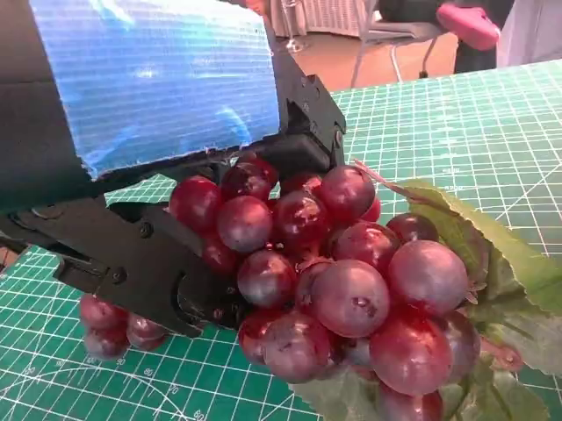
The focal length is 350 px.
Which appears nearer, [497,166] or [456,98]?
[497,166]

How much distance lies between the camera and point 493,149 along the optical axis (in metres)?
0.191

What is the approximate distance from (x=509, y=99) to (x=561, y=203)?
112 millimetres

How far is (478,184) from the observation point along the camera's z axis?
0.562 ft

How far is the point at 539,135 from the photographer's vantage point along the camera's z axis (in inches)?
7.52

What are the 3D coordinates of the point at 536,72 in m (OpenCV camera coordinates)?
(0.189, -0.104, 0.251)

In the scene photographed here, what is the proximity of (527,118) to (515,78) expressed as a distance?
65 millimetres

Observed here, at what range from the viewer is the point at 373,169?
0.664 feet

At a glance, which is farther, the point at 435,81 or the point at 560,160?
the point at 435,81

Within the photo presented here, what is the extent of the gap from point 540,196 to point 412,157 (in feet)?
0.221

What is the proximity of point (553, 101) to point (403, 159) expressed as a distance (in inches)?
4.24

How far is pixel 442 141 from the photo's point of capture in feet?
0.686

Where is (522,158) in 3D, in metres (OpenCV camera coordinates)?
(0.128, -0.029, 0.180)

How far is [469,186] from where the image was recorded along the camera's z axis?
0.565ft

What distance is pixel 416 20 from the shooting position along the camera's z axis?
154.1 cm

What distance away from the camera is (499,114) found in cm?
21.8
